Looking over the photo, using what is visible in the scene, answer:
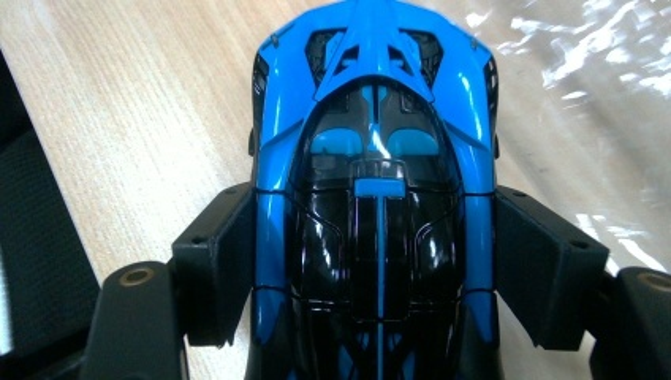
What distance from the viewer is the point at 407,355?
0.240 ft

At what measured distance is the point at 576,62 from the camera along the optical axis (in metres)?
0.135

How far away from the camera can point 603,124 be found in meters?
0.129

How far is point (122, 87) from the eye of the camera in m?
0.130

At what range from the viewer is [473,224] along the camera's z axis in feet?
0.262

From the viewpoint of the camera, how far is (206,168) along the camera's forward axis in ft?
0.403

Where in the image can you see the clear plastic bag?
(602, 87)

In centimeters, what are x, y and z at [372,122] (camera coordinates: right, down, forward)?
(0.9, -1.5, 7.9)

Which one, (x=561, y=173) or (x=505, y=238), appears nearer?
(x=505, y=238)

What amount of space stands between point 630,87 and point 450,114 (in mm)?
104

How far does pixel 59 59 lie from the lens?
13.3cm

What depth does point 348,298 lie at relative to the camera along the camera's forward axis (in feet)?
0.242

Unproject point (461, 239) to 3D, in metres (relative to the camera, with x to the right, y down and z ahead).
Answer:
(0.029, 0.011, 0.078)

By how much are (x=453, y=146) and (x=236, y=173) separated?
7.6 centimetres

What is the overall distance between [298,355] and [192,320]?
0.078 feet

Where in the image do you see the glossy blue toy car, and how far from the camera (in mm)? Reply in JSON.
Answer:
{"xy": [377, 111], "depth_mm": 80}

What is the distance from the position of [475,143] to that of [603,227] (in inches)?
3.03

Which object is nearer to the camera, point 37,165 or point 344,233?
point 344,233
